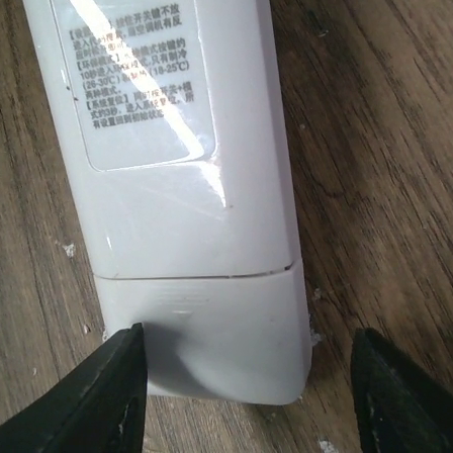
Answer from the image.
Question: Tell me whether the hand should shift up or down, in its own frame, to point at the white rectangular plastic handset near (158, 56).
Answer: Up

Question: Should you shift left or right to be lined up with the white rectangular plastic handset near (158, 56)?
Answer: Left

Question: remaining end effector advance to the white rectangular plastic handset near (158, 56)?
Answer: Roughly 0.5 inches

